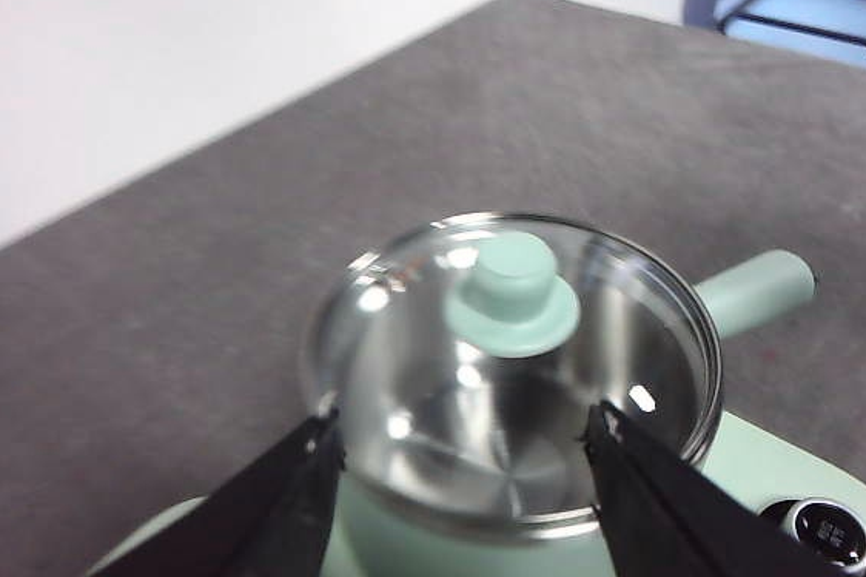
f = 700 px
Right now, the lid at (459,415) is 17.0 cm from the gripper tips.
The distance from the fingertips to the handle at (774,281) is 25.9 cm.
